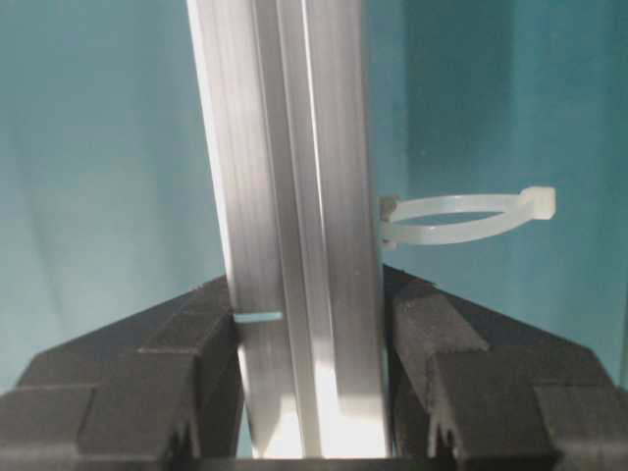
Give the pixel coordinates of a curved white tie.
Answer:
(471,219)

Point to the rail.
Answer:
(295, 226)

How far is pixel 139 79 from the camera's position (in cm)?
32.2

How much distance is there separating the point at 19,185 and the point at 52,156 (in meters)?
0.023

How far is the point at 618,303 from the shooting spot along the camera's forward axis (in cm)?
37.6

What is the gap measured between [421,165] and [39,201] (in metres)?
0.203

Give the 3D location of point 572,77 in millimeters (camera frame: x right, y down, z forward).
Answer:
(135, -86, 327)

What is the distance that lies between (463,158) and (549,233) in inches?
2.67

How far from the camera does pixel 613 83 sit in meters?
0.328

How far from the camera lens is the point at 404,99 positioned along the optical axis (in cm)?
33.2

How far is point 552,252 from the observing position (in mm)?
365

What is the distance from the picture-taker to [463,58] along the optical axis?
0.325m

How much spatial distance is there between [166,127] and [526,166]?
194mm

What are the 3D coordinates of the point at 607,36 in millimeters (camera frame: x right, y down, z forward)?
(149, -104, 320)

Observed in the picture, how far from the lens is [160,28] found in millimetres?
312

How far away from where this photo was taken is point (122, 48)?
1.034 feet
